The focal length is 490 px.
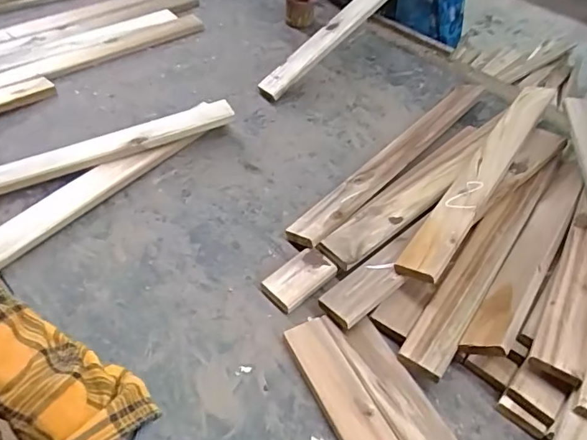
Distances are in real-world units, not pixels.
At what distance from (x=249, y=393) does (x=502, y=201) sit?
1.404 ft

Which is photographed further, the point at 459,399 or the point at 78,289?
the point at 78,289

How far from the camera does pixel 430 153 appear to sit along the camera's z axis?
77.3cm

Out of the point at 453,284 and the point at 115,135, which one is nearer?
the point at 453,284

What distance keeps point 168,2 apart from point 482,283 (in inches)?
35.17

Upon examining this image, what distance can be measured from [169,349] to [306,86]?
0.54m

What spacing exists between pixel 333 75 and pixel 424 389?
2.010 feet

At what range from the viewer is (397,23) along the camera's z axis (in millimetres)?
1115

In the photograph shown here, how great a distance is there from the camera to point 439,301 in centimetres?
58.1

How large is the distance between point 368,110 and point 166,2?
54.1 cm

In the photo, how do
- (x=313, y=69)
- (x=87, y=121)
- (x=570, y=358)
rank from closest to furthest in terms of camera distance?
(x=570, y=358), (x=87, y=121), (x=313, y=69)

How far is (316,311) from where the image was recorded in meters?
0.60

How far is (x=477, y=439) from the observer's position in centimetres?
50.9

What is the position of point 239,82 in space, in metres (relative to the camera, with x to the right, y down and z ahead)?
(-0.095, -0.239, 0.864)

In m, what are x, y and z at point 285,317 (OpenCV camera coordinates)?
(-0.010, 0.116, 0.588)

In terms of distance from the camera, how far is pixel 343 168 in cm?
76.1

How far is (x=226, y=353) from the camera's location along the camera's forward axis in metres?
0.56

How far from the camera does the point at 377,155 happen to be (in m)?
0.77

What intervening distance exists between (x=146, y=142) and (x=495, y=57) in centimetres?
218.2

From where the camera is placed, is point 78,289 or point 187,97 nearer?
point 78,289

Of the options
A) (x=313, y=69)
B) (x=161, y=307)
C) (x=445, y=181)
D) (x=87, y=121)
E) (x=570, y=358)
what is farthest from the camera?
(x=313, y=69)

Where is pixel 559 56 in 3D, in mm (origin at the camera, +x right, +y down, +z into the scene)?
(1237, -758, 2286)

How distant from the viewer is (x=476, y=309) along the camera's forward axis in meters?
0.57
